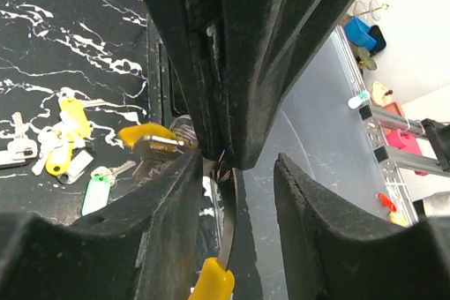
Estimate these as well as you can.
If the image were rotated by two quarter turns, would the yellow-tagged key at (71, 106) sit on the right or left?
right
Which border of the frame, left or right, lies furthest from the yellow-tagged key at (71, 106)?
right
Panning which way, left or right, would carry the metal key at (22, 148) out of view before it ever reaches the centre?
right
